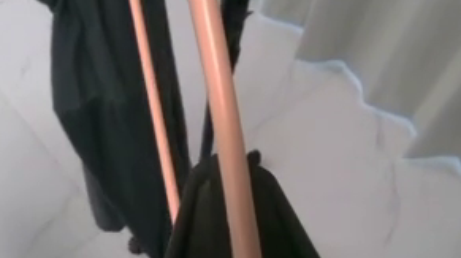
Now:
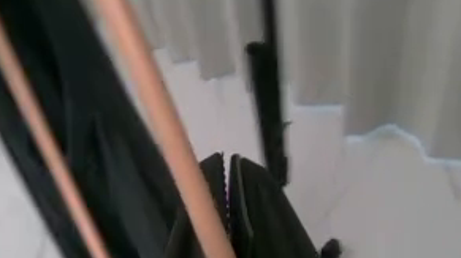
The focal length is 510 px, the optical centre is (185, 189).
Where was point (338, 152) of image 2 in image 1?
[285, 73]
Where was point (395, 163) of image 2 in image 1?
[333, 99]
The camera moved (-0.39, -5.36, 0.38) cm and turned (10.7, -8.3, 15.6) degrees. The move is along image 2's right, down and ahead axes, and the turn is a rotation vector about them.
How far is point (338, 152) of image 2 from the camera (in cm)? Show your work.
Same point in image 1: (285, 73)
Lens distortion: small
Without the rotation = (285, 73) rotated by (-10.7, 8.3, -15.6) degrees = (337, 134)
Parallax in y = 134 − 152 = -18 px
Pixels from centre = 134 − 189 = -55 px
Depth = (focal length × move down − pixels from centre × move ahead) ÷ parallax = (510 × (-5.36) − (-55) × 0.38) ÷ (-18) = (-2733.6 − (-20.9)) ÷ (-18) = -2712.7 ÷ (-18) = 150.7 cm
